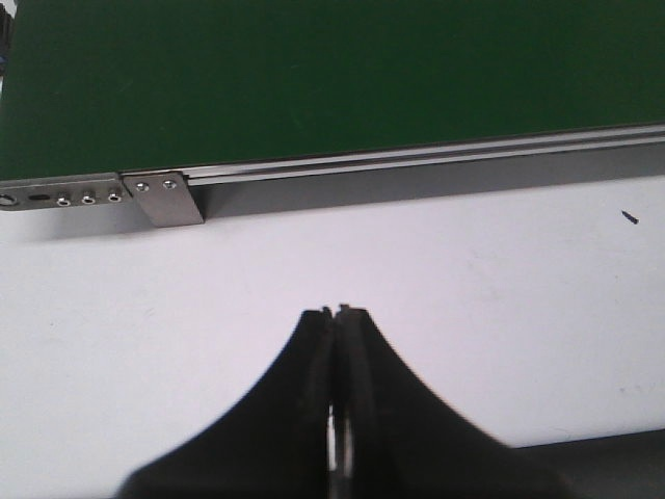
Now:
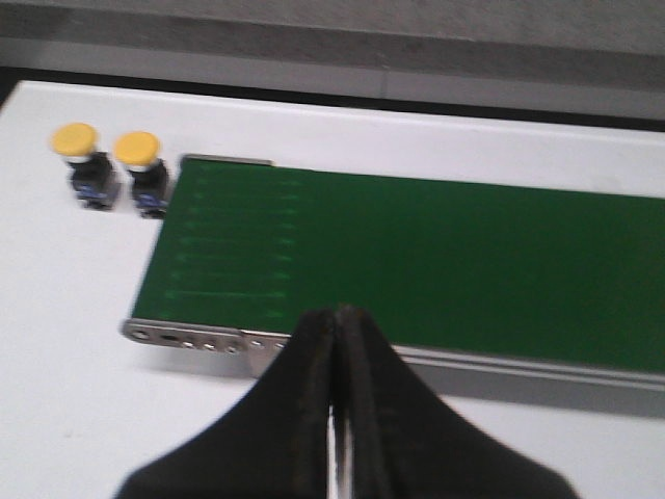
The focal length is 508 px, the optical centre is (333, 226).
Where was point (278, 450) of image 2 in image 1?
on the gripper
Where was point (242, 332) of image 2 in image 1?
[122, 174]
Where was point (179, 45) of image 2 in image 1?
out of view
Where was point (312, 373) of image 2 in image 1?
on the gripper
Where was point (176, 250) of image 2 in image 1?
[28, 97]
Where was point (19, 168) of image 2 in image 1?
out of view
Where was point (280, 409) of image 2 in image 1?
on the gripper
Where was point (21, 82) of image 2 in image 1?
out of view
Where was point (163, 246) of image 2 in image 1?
[12, 96]
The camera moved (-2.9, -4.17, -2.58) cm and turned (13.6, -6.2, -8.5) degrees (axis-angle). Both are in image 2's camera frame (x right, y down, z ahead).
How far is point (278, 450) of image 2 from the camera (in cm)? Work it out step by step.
Same point in image 1: it moves with the camera, so can't triangulate
Depth by eye ≈ 6.4 cm
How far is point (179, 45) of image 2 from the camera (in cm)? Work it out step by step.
Same point in image 1: out of view, so can't triangulate
Depth by eye ≈ 53.5 cm
